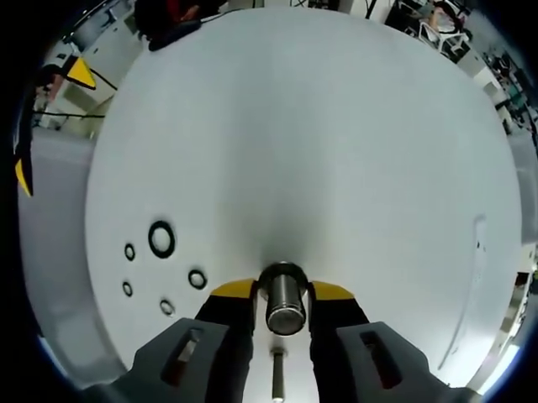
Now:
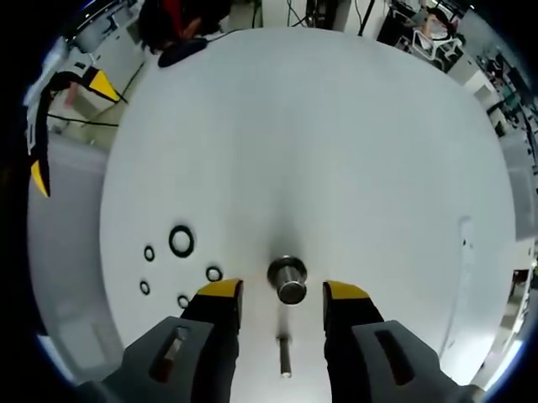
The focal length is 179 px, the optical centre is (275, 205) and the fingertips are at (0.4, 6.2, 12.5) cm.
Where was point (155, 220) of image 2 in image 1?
[139, 215]
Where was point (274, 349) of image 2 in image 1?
[268, 363]
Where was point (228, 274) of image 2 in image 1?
[213, 278]
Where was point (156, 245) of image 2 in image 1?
[137, 243]
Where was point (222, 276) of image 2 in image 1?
[206, 281]
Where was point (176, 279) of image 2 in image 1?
[157, 281]
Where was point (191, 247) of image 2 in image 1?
[171, 246]
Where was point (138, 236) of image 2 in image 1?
[122, 232]
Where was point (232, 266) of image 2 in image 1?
[220, 270]
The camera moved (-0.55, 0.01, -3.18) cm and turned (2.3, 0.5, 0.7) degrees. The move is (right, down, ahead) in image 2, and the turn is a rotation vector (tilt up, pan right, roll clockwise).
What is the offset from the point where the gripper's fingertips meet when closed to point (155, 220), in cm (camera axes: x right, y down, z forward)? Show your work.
Match in image 1: (139, 215)
Lens distortion: too large to triangulate
Depth ≈ 17.4 cm
Right of the camera ≈ -13.8 cm
Down from the camera ≈ 1.7 cm
From the fingertips = (right, down, depth) - fingertips = (-13.8, 1.7, 17.4) - (0.4, 6.2, 12.5) = (-14.2, -4.5, 4.9) cm
Between the fingers? no
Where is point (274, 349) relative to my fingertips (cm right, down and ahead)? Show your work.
Match in image 1: (268, 363)
Lens distortion: too large to triangulate
Depth ≈ 14.8 cm
Right of the camera ≈ -0.1 cm
Down from the camera ≈ 15.7 cm
From the fingertips = (right, down, depth) - fingertips = (-0.1, 15.7, 14.8) - (0.4, 6.2, 12.5) = (-0.5, 9.5, 2.3) cm
Between the fingers? no
